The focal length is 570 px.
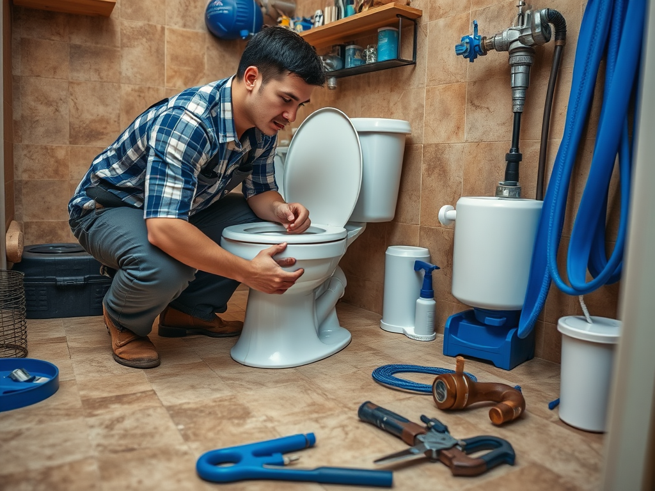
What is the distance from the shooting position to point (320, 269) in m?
1.64

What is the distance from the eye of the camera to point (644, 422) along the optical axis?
85cm

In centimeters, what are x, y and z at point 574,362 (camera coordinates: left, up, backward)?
(-57, -27, -132)

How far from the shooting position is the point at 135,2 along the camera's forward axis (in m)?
2.54

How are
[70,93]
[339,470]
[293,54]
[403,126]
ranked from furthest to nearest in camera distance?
1. [70,93]
2. [403,126]
3. [293,54]
4. [339,470]

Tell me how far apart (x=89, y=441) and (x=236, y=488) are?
357mm

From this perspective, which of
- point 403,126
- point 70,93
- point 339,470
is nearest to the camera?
point 339,470

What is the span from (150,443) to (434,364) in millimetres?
897

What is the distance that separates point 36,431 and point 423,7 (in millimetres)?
1816

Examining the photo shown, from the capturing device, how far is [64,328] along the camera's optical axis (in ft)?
6.63

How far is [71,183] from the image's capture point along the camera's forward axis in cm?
251

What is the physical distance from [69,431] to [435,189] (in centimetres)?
142

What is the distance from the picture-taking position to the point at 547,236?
155 cm

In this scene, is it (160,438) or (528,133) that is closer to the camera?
(160,438)

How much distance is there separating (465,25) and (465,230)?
73 cm

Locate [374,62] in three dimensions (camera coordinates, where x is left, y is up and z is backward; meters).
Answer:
(-0.18, 0.69, -2.15)

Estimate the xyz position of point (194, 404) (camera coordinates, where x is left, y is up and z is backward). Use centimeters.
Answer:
(32, -39, -139)

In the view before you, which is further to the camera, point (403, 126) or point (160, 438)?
point (403, 126)

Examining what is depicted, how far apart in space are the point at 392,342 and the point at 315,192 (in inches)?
23.3

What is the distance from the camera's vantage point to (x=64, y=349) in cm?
178

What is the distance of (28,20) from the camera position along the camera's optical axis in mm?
2361

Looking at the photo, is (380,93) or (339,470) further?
(380,93)

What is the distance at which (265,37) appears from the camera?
5.14 feet
